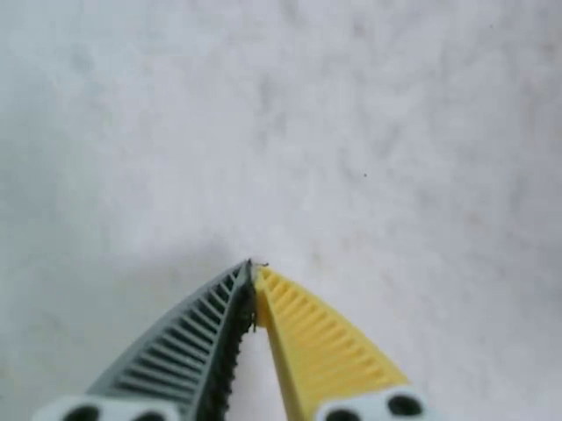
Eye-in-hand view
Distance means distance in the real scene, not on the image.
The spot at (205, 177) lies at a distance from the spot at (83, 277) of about 5.6 centimeters.
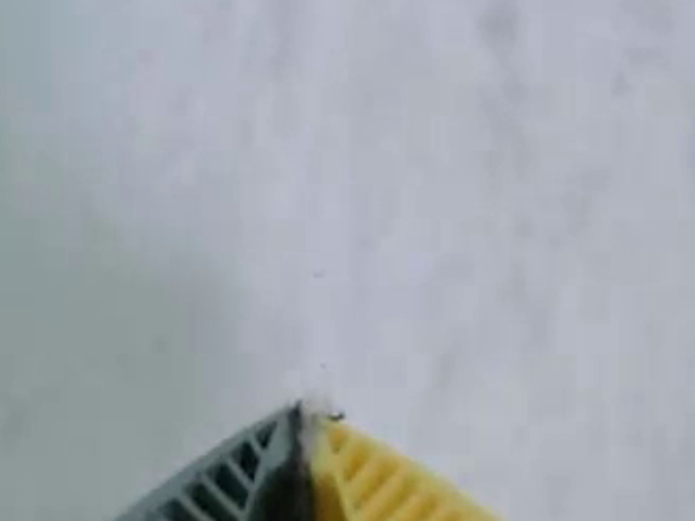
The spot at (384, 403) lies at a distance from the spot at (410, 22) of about 7.4 centimeters.
